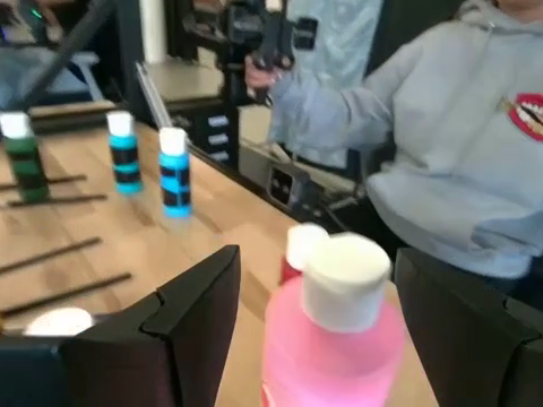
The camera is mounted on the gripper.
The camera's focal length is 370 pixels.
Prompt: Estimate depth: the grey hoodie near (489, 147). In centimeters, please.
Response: Its depth is about 57.3 centimeters.

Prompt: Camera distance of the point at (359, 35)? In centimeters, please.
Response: Estimated at 202.2 centimeters.

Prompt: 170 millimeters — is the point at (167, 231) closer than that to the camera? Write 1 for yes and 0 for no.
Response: 0

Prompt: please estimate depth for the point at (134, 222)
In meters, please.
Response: The depth is 0.428 meters.

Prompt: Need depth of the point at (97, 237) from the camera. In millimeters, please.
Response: The depth is 397 millimeters.

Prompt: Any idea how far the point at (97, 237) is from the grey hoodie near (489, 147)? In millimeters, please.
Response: ~578 millimeters

